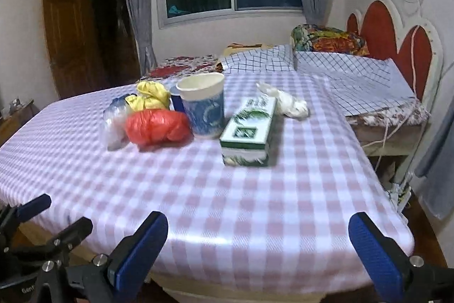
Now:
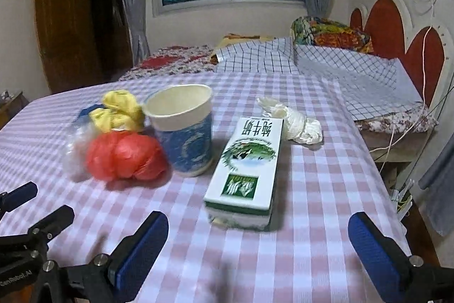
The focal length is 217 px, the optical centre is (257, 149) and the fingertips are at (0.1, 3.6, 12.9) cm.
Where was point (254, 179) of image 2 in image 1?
[254, 129]
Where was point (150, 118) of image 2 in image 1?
[179, 94]
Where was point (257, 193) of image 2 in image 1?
[256, 135]
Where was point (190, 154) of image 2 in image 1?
[209, 119]
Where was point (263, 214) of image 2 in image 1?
[261, 148]
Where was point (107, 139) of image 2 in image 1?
[143, 113]
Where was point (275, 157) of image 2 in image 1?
[269, 117]
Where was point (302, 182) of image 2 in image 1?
[291, 139]
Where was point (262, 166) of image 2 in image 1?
[260, 123]
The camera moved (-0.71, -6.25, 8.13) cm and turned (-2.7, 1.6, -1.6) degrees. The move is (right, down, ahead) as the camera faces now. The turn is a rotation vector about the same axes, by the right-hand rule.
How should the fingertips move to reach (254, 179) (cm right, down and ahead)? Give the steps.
Match in image 1: (254, 129)
Lens distortion: small
With the camera's turn undone = (254, 129) rotated by (2.7, -1.6, 1.6) degrees = (249, 118)
Parallax in y = 118 - 179 = -61 px
Pixels from centre = 118 - 149 = -31 px
Depth = (focal length * move down - pixels from centre * move ahead) / parallax = (217 * (-6.25) - (-31) * 8.13) / (-61) = (-1356.25 - (-252.03)) / (-61) = -1104.22 / (-61) = 18.1 cm
Right of the camera = (x - centre x) * depth / focal length = (254 - 257) * 18.1 / 217 = -0.3 cm
Down from the camera = (y - centre y) * depth / focal length = (179 - 149) * 18.1 / 217 = 2.5 cm
From the fingertips = (right, down, depth) - fingertips = (-0.3, 2.5, 18.1) - (0.1, 3.6, 12.9) = (-0.4, -1.1, 5.2) cm
Would the fingertips close on that exact spot? no
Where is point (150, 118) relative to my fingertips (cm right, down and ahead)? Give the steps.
Match in image 1: (179, 94)
Lens distortion: too large to triangulate
Depth by eye ~ 18.0 cm
Right of the camera ~ -9.7 cm
Down from the camera ~ -2.9 cm
From the fingertips = (right, down, depth) - fingertips = (-9.7, -2.9, 18.0) - (0.1, 3.6, 12.9) = (-9.8, -6.5, 5.1) cm
Would the fingertips close on that exact spot? no
